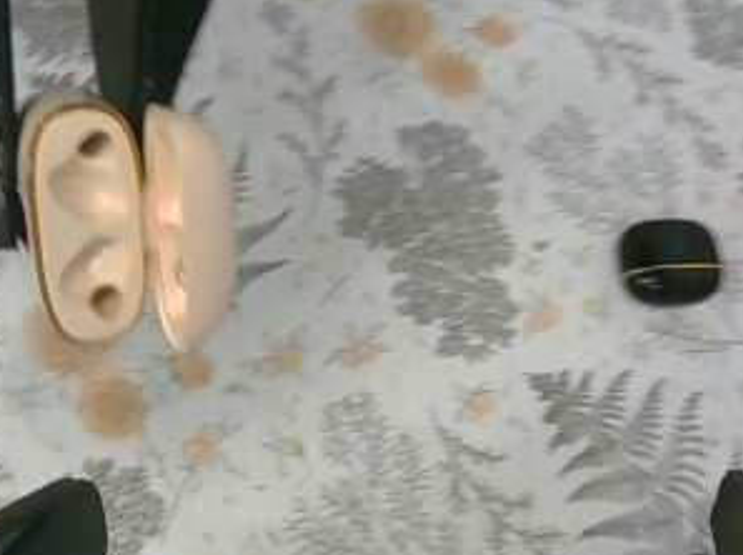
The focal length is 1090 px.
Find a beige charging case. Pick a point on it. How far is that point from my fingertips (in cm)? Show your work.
Where the fingertips would meet: at (407, 498), depth ≈ 14.9 cm
Beige charging case: at (126, 213), depth ≈ 22.6 cm
Forward = object depth − fingertip depth = 22.6 − 14.9 = 7.7 cm
Right of the fingertips ≈ -5.9 cm
Down from the fingertips ≈ -5.0 cm
Total distance = √(forward² + right² + down²) = √(7.7² + (-5.9)² + (-5.0)²) = 10.9 cm
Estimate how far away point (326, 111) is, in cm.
55.5
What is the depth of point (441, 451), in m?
0.508
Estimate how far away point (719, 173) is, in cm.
58.7
